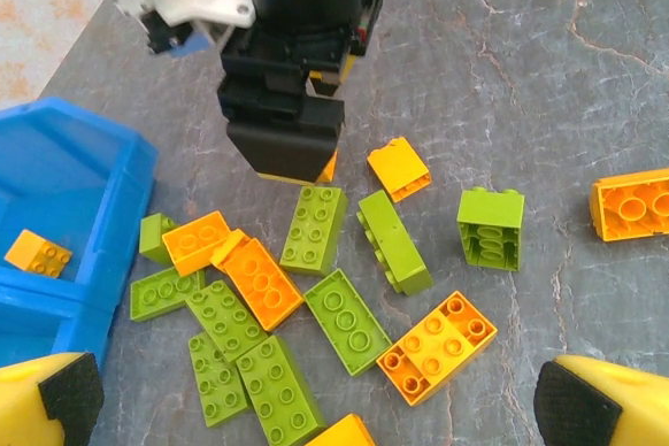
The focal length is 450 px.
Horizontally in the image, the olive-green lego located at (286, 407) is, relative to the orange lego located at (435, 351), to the left.
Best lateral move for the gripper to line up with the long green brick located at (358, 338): right.
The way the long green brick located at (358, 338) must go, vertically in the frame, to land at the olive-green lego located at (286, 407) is down.
